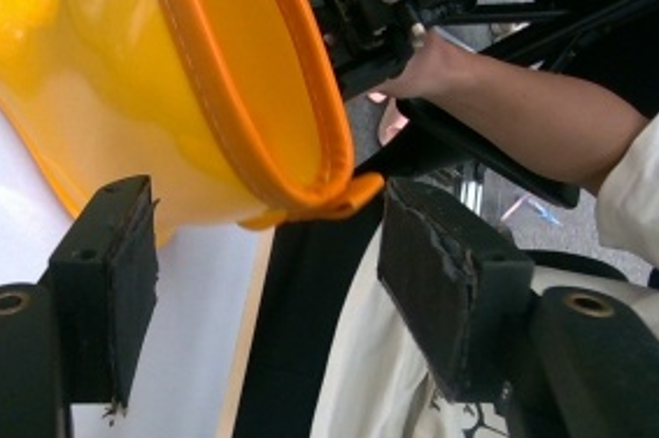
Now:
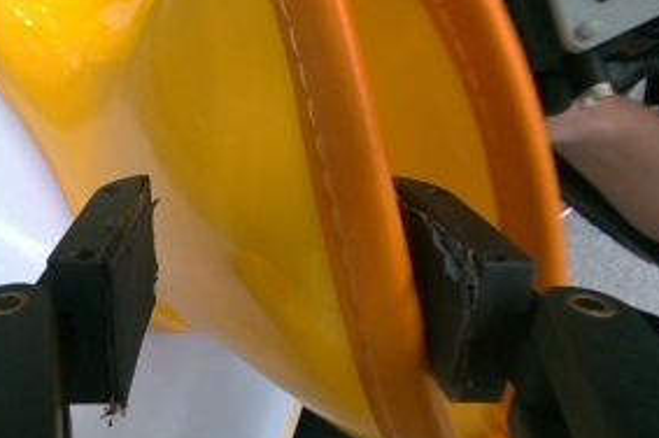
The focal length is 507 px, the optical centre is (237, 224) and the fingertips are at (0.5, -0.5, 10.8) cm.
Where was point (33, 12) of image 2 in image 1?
out of view
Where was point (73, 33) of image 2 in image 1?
[22, 15]
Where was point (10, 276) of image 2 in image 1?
out of view
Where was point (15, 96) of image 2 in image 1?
out of view
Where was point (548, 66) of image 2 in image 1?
[388, 20]
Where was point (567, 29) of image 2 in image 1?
out of view
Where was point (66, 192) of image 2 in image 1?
[30, 149]
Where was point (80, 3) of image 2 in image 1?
out of view
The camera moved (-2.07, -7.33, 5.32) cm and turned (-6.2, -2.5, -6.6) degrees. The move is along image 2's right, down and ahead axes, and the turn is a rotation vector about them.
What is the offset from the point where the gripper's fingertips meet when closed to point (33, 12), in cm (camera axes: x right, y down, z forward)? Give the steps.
Match in image 1: out of view, so can't triangulate
Depth ≈ 19.7 cm
Right of the camera = (x - centre x) · depth / focal length = (33 - 237) · 19.7 / 507 = -7.9 cm
Down from the camera = (y - centre y) · depth / focal length = (12 - 224) · 19.7 / 507 = -8.2 cm
Offset = (right, down, depth) - fingertips = (-7.9, -8.2, 19.7) - (0.5, -0.5, 10.8) = (-8.4, -7.7, 8.9) cm
Would the fingertips close on that exact spot? no
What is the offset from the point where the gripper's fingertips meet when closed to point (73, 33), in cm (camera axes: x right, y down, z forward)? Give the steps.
Match in image 1: (22, 15)
Lens distortion: small
With the camera's turn undone = (22, 15) rotated by (6.2, 2.5, 6.6) degrees = (66, -72)
Shift in y = -72 - 33 = -105 px
Pixels from centre = -72 - 224 = -296 px
Depth = (focal length · move down - pixels from centre · move ahead) / shift = (507 · (-7.33) - (-296) · 5.32) / (-105) = (-3716.31 - (-1574.72)) / (-105) = -2141.59 / (-105) = 20.4 cm
Right of the camera = (x - centre x) · depth / focal length = (73 - 237) · 20.4 / 507 = -6.6 cm
Down from the camera = (y - centre y) · depth / focal length = (33 - 224) · 20.4 / 507 = -7.7 cm
Offset = (right, down, depth) - fingertips = (-6.6, -7.7, 20.4) - (0.5, -0.5, 10.8) = (-7.1, -7.2, 9.6) cm
Would the fingertips close on that exact spot? no
